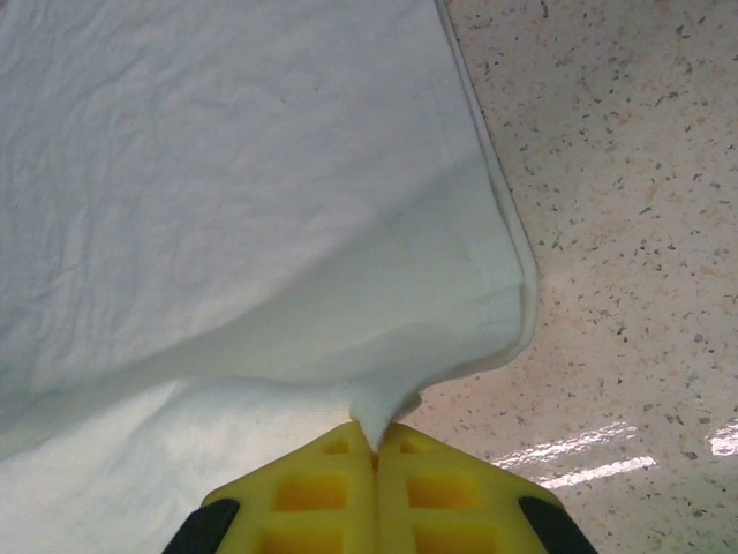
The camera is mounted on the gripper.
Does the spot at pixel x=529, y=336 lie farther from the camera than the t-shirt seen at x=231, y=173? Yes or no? No
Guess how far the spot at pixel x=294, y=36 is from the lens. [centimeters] 25.4 cm
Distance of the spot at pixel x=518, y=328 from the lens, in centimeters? 21.1 cm
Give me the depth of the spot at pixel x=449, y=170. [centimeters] 22.0 cm
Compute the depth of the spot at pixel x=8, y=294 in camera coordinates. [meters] 0.420 m
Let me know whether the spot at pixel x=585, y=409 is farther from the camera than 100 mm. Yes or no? Yes
